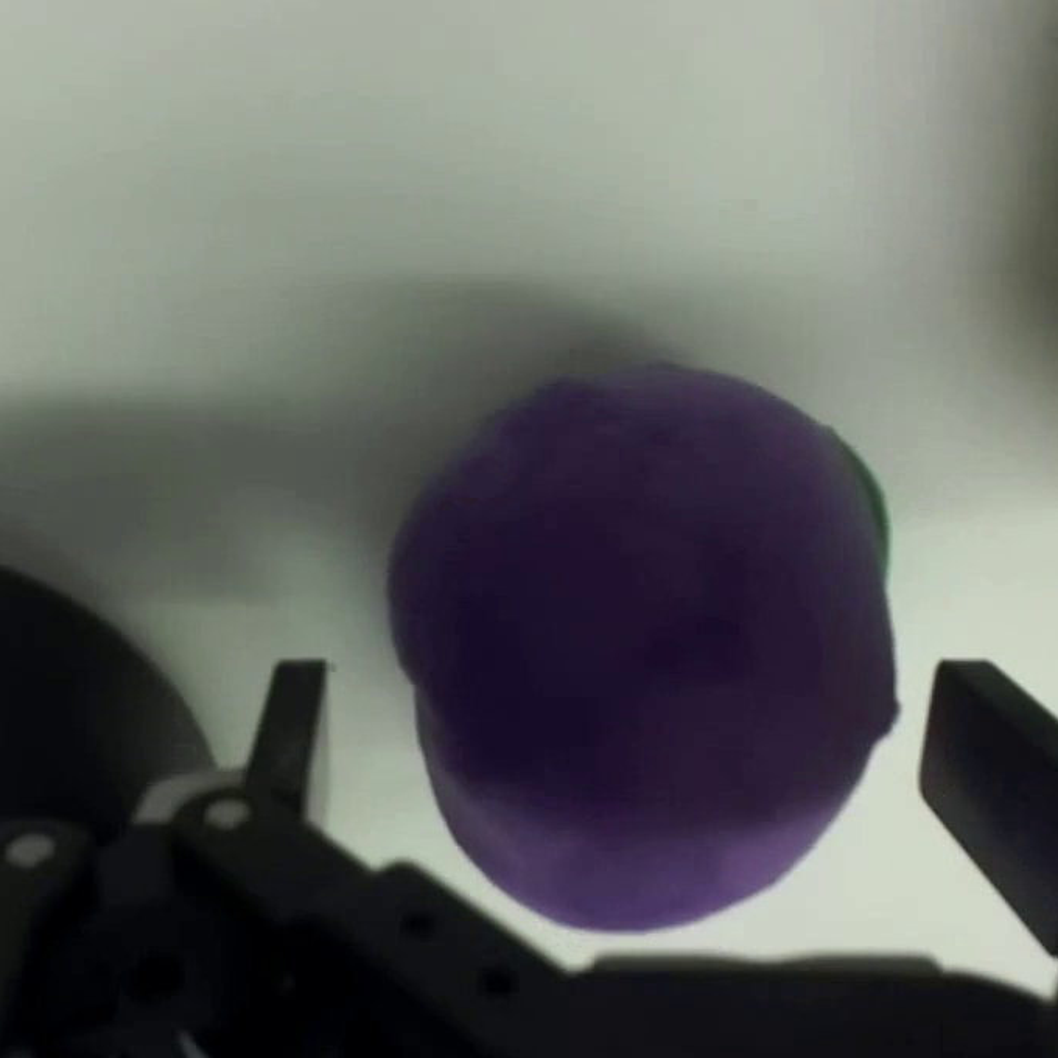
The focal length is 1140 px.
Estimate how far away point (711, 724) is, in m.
0.134
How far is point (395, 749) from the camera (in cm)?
21.0
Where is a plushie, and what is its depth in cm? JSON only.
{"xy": [644, 654], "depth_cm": 13.3}
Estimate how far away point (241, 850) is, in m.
0.110
